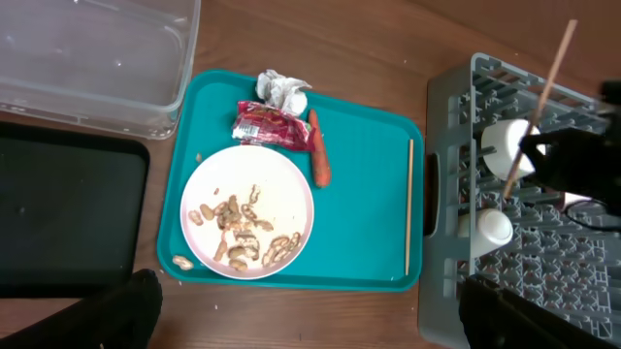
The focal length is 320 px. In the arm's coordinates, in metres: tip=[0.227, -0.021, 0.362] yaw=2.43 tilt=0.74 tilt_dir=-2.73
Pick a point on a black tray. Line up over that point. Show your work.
Black tray: at (58, 213)
Spot straight below the gripper: (212, 249)
Offset right in the image ≈ -0.183 m
Offset up in the image ≈ 0.042 m
Image right, in the arm's axes = (cos(yaw), sin(yaw)) = (cos(2.43), sin(2.43)) = (-0.757, 0.653)
Image up, in the arm's axes = (-sin(yaw), cos(yaw)) = (-0.653, -0.757)
Move = offset right * image right + offset up * image up = -0.183 * (-0.757, 0.653) + 0.042 * (-0.653, -0.757) = (0.111, -0.151) m
New position = tip + move = (0.227, -0.021) + (0.111, -0.151) = (0.338, -0.172) m
Distance to move = sqrt(0.111^2 + (-0.151)^2) = 0.187 m
Lined up before moving (within 0.02 m)? 0.187 >= 0.02, so no
